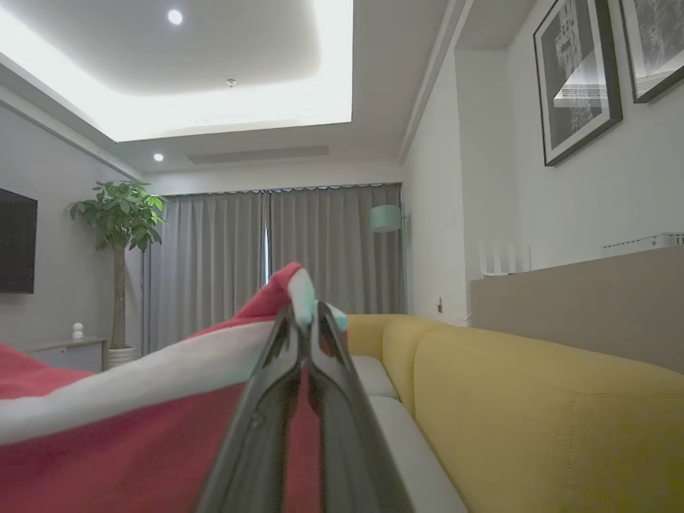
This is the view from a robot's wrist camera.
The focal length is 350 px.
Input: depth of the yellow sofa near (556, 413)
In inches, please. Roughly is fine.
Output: about 22 inches
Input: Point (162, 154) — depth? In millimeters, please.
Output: about 3539 millimeters
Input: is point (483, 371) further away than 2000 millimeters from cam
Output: nope
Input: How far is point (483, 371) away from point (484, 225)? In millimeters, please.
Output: about 1180 millimeters
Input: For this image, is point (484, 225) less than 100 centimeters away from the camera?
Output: nope
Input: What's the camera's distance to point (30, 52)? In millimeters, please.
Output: about 2202 millimeters
